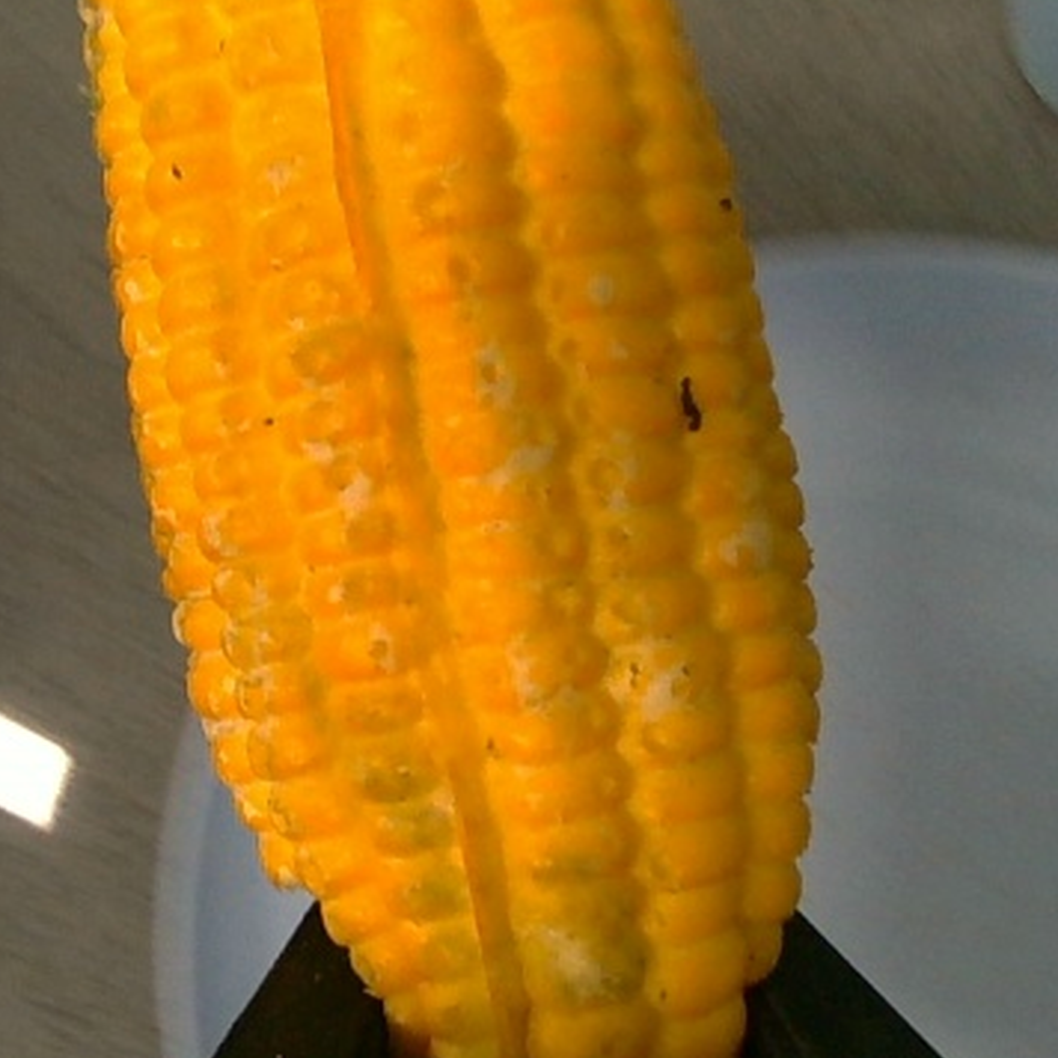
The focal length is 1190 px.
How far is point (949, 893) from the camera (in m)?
0.196
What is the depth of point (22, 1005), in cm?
27.5
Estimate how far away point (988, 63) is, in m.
0.231
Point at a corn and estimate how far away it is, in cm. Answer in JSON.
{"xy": [465, 459], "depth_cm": 7.3}
